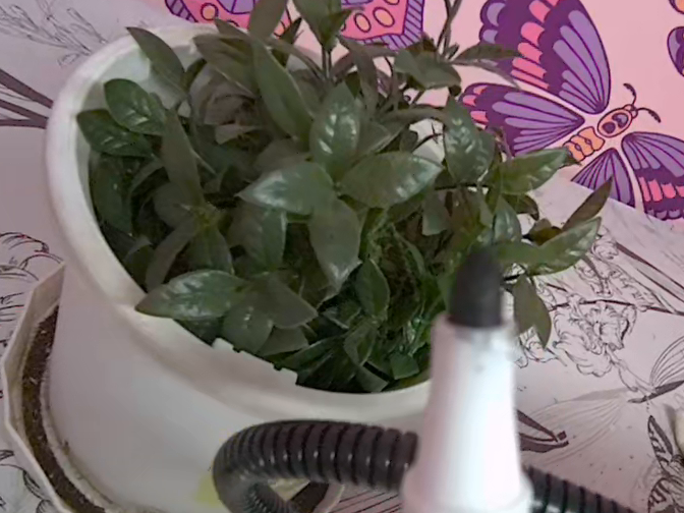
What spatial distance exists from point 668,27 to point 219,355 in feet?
1.704

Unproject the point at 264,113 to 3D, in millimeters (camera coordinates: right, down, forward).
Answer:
(-23, -42, 231)

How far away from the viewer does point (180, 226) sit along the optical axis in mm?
213

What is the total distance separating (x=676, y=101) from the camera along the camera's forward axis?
61.0 centimetres

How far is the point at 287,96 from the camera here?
0.196m

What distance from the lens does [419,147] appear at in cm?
22.2

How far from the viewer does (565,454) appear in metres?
0.434

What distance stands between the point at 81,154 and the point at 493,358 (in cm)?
19.4

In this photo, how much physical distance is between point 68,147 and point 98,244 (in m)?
0.034

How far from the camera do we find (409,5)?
1.782ft

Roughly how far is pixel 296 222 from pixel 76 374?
114 mm

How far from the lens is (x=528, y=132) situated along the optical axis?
0.630 meters

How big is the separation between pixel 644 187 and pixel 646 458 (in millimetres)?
309

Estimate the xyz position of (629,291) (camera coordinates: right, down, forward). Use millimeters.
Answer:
(261, 30, 588)

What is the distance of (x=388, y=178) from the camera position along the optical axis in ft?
0.587

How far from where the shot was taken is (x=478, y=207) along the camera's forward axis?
0.220 meters

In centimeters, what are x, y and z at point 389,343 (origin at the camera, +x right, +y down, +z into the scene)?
(1.8, 3.0, 24.7)

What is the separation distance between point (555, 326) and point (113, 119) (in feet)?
1.237
